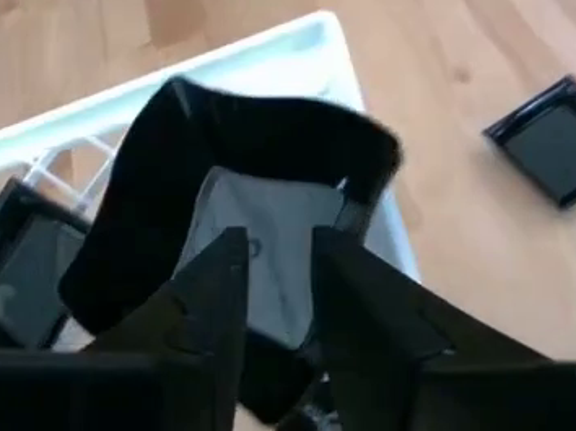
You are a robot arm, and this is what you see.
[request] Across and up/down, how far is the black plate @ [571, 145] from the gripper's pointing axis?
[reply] 0.185 m right; 0.038 m down.
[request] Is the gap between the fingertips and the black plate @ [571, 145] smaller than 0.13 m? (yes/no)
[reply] No.
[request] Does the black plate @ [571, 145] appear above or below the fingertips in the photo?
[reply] Above.
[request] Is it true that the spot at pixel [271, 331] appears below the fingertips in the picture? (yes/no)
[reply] Yes.
